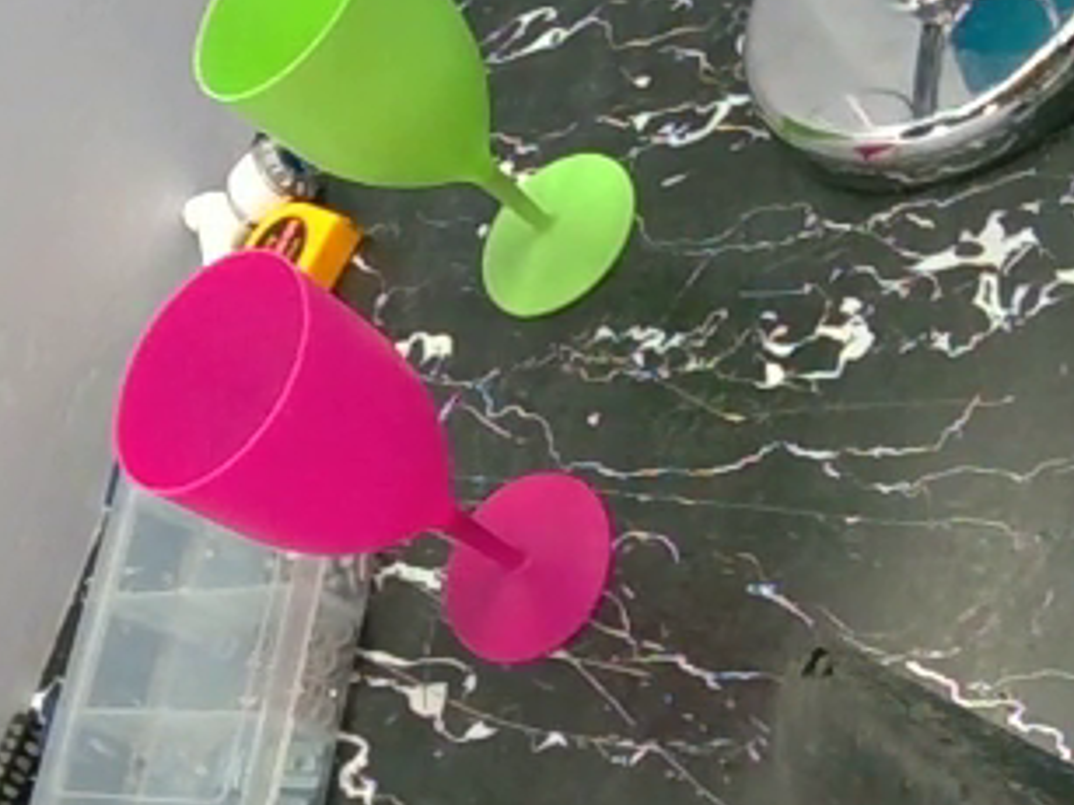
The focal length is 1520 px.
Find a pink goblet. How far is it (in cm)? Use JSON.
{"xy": [281, 418], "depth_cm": 42.8}
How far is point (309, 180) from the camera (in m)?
0.752
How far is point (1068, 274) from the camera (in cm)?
46.3
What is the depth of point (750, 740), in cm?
47.4
